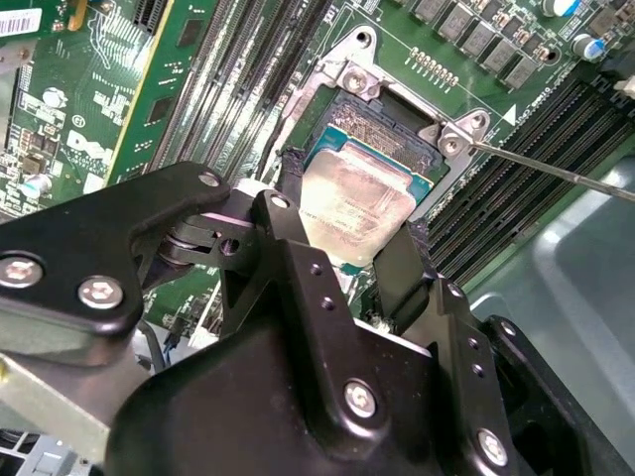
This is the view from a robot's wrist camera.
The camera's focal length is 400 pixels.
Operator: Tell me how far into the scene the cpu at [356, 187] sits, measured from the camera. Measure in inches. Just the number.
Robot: 5.5
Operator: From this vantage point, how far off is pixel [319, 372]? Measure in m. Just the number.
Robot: 0.063
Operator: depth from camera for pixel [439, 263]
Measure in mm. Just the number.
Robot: 195
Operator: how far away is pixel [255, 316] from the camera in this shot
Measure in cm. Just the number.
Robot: 9.3
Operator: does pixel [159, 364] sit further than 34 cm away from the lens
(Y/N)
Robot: N
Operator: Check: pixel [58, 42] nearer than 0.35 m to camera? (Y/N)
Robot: Y
